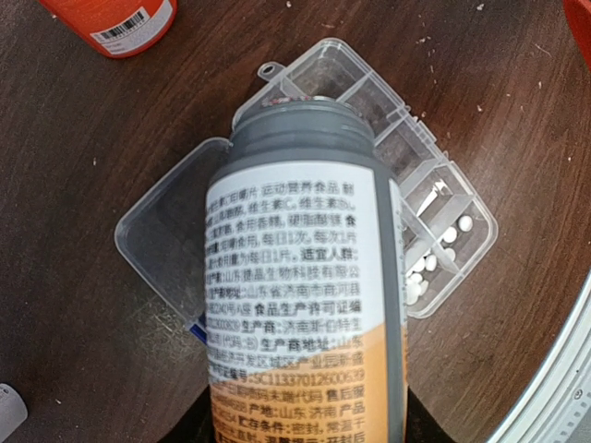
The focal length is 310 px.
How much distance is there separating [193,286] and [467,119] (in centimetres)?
16.9

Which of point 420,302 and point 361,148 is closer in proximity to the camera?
point 361,148

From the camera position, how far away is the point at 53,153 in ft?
0.42

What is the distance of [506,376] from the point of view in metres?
0.17

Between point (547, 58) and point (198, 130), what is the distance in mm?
235

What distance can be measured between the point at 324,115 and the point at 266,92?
0.07m

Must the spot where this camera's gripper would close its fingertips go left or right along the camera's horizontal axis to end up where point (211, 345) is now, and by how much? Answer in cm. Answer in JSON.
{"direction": "left", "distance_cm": 2.1}

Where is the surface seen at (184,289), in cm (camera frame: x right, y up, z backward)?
(-5.9, -2.8, -14.2)

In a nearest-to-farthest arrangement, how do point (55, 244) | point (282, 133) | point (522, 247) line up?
point (282, 133) → point (55, 244) → point (522, 247)

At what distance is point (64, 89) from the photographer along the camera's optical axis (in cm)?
12.6

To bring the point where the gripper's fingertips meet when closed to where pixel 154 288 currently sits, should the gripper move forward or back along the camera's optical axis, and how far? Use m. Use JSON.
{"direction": "forward", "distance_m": 0.022}

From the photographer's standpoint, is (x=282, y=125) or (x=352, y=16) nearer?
(x=282, y=125)

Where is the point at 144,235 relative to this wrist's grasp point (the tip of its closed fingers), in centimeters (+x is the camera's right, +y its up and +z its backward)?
(-7.9, 5.1, -4.5)

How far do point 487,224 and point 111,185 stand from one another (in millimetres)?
192

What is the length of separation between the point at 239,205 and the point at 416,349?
0.14 m

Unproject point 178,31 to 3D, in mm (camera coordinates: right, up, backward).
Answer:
(-65, 104, -130)

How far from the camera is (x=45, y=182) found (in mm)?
130

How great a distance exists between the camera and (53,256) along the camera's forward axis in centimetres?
13.4

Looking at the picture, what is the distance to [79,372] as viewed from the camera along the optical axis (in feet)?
0.46

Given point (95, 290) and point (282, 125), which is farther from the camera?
point (95, 290)

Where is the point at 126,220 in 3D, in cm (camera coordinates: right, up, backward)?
(-8.8, 0.6, -13.6)

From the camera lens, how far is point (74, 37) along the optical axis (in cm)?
12.3

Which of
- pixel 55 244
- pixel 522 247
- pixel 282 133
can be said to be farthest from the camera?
pixel 522 247

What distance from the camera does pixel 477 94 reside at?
147 mm

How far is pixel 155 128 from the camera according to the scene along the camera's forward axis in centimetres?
13.5

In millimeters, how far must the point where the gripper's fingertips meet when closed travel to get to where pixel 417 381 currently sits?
99

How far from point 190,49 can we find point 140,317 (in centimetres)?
14.0
